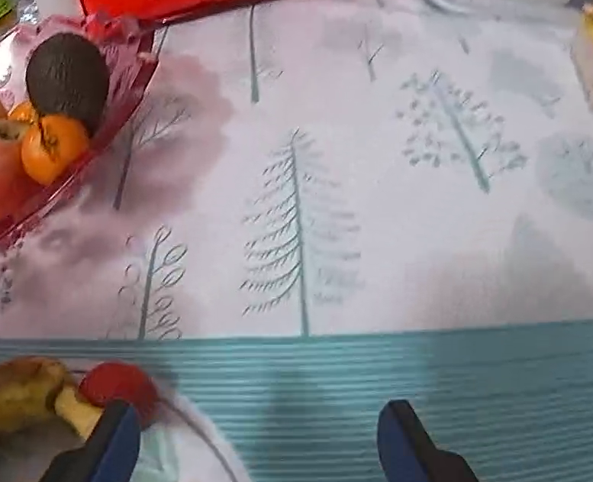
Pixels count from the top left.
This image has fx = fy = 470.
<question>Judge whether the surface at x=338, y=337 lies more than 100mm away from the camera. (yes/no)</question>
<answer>yes</answer>
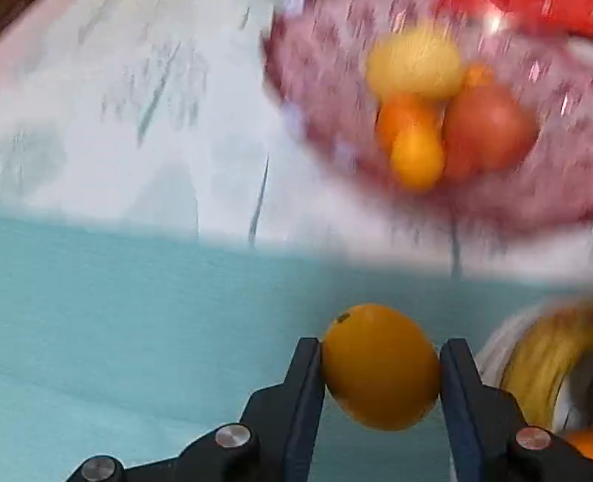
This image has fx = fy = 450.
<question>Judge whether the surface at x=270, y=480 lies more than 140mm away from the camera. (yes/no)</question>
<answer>no</answer>
